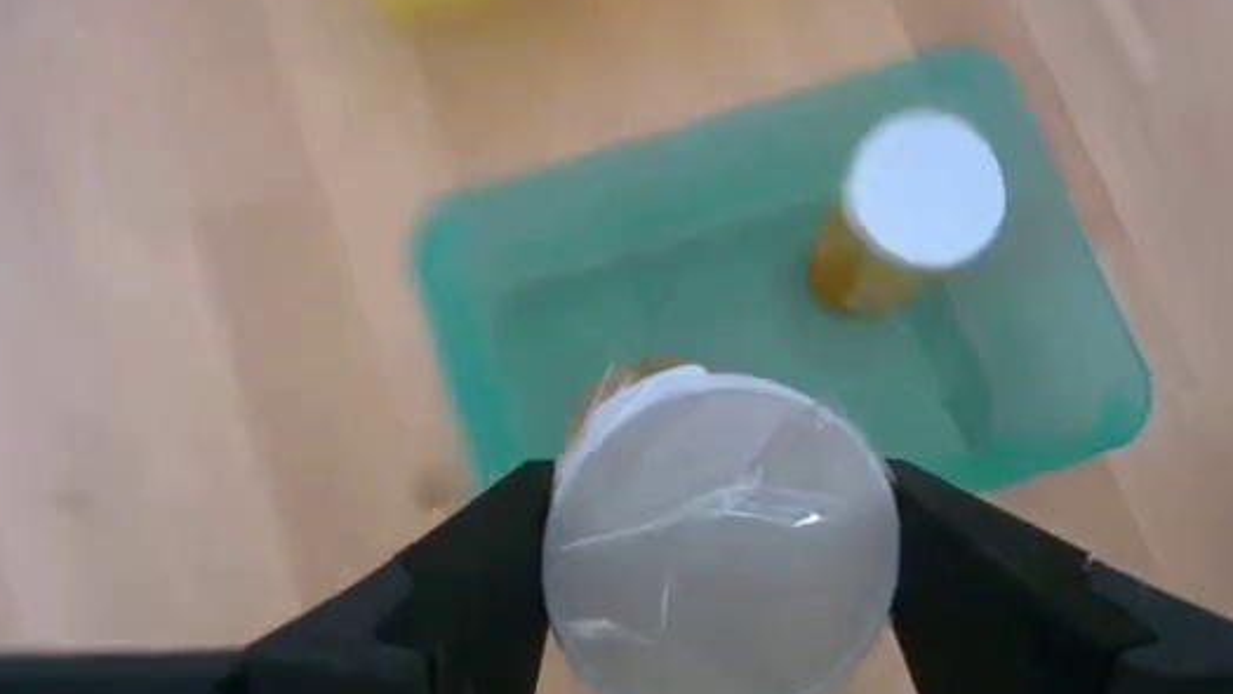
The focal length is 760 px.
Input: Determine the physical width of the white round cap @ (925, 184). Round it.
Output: 5 cm.
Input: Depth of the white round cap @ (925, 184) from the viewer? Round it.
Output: 22 cm.
